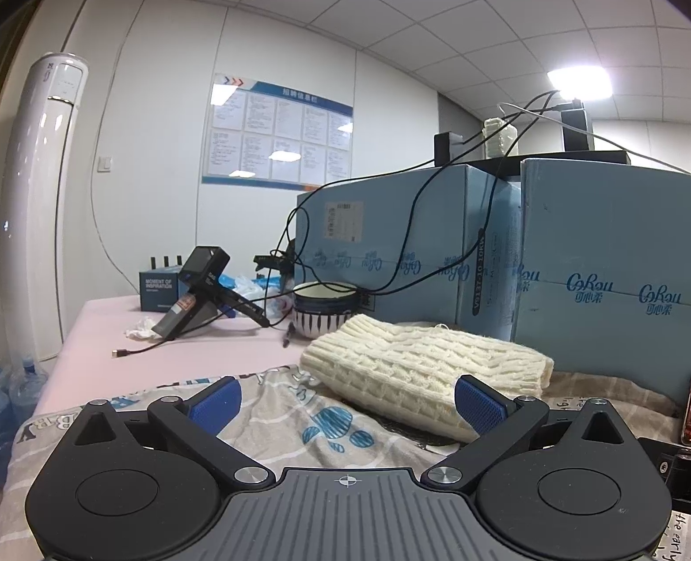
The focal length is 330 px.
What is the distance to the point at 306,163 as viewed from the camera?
2249 millimetres

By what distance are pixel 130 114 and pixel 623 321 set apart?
2.311 meters

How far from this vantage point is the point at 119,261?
1634mm

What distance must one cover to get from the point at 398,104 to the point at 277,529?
309.3 centimetres

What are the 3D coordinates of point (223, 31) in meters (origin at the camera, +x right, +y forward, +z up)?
(-0.859, 1.713, 1.768)

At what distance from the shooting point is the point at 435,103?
2.899 metres

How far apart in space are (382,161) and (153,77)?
6.173ft

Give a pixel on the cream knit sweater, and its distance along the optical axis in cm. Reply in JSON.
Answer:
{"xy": [419, 366], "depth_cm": 26.5}

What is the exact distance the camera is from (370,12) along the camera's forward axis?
1.795 metres

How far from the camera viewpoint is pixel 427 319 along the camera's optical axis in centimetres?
44.0

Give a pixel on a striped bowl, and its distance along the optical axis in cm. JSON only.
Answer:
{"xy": [324, 313], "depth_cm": 50.6}

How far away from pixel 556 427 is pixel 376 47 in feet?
9.828

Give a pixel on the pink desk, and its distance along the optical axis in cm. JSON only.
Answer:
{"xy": [207, 352], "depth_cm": 45.3}

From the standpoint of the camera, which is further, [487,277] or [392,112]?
[392,112]

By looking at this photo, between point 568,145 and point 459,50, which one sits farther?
point 459,50

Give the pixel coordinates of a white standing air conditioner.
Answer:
[43, 193]

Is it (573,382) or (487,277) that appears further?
(487,277)

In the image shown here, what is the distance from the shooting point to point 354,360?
29.3 cm

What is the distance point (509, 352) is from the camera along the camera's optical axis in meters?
0.267

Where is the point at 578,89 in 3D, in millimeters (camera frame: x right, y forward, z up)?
(2078, 2038, 1754)

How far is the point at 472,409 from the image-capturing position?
0.111m
